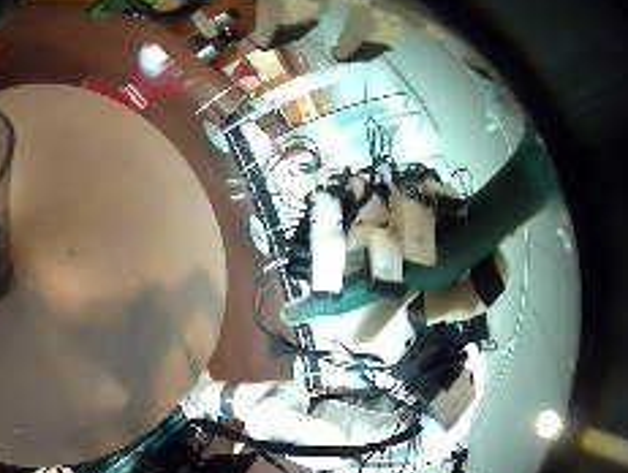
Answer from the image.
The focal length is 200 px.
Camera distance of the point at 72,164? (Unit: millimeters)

220 millimeters

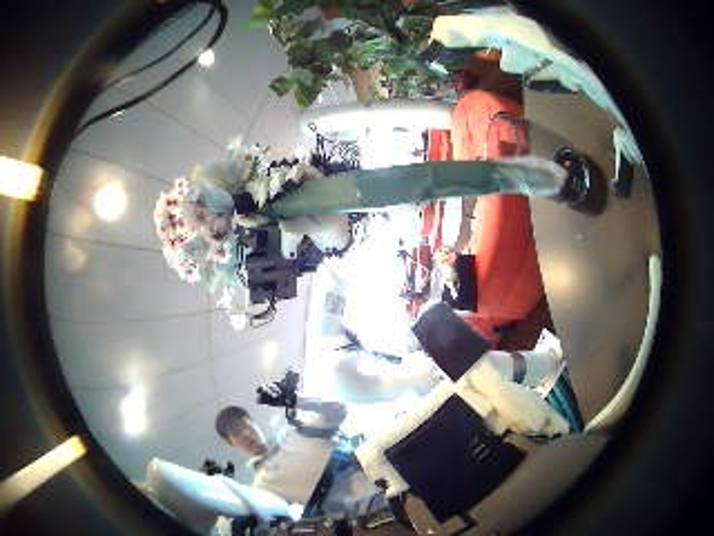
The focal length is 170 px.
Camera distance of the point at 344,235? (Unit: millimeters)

203 millimeters

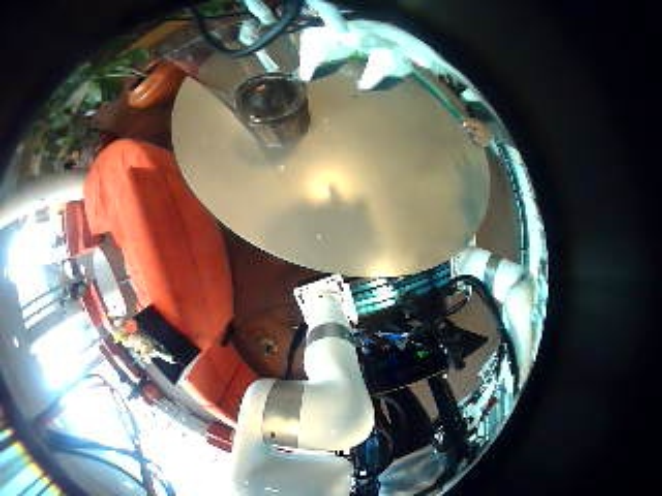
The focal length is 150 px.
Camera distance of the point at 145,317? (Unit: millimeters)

640 millimeters

